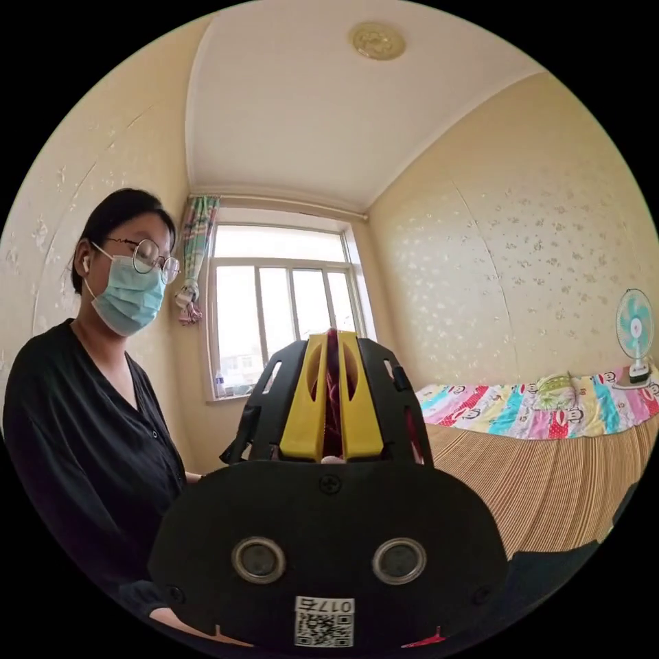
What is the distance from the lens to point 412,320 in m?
2.220

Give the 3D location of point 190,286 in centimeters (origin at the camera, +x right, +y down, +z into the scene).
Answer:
(-131.9, -46.1, 151.8)

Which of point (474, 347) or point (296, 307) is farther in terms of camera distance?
point (296, 307)

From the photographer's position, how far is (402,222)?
2.065 meters

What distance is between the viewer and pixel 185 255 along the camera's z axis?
5.060ft

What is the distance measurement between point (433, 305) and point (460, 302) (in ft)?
1.086

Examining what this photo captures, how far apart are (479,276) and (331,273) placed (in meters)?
1.767

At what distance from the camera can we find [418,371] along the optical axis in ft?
7.222

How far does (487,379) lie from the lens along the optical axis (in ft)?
4.674

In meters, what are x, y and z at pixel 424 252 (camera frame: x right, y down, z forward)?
(1.090, -0.937, 1.899)

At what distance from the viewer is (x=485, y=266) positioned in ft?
4.358

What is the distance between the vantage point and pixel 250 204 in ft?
6.444

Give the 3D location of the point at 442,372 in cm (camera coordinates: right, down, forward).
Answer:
(126.9, 41.6, 189.4)

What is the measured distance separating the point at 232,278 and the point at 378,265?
76.59 inches

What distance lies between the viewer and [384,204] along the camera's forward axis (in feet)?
7.387

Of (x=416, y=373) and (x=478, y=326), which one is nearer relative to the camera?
(x=478, y=326)

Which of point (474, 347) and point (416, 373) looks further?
point (416, 373)

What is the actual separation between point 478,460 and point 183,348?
7.770 feet

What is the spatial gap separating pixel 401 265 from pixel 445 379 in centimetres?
147.5

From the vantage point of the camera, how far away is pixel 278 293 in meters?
2.174

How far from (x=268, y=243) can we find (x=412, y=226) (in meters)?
1.824
